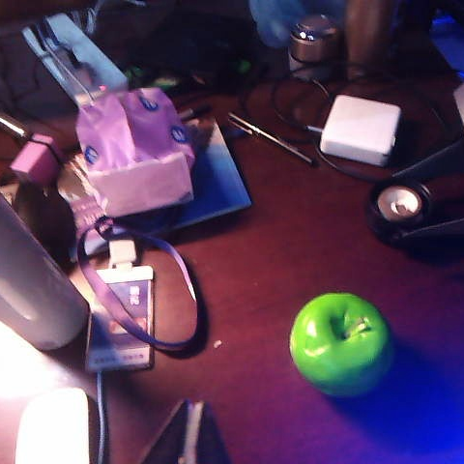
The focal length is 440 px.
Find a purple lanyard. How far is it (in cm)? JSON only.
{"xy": [104, 224], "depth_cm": 48.0}
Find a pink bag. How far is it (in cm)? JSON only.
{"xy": [132, 135], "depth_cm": 44.4}
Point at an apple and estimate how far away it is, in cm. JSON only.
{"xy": [340, 338], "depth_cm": 33.6}
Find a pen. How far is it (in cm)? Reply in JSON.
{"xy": [246, 126], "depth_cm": 56.8}
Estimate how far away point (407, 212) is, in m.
0.429
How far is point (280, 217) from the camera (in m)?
0.488
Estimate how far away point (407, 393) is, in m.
0.374
